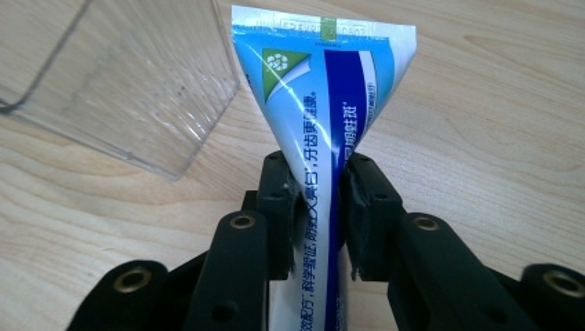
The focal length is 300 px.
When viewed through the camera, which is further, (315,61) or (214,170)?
(214,170)

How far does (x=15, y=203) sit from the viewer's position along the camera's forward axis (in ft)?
0.604

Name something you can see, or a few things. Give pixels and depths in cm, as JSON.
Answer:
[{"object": "blue-and-white toothpaste tube", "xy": [324, 104], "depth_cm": 8.1}]

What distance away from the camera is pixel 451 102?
7.21 inches

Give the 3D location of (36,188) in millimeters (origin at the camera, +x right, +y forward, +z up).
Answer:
(-159, 186, -14)

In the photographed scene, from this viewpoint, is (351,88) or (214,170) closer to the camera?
(351,88)

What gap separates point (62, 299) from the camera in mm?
167

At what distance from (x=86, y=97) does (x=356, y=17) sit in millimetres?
175

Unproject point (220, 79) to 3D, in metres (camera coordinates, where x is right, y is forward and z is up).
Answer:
(-0.040, 0.167, 0.048)

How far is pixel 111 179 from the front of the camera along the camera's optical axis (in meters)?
0.183

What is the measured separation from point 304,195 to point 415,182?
0.110 meters

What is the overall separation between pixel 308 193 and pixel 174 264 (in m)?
0.120

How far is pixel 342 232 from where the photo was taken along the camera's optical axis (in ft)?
0.289

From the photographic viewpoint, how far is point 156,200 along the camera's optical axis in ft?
0.585

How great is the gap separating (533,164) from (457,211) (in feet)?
0.175

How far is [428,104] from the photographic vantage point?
18.4 centimetres

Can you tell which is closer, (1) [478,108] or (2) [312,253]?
(2) [312,253]

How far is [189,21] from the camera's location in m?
0.121
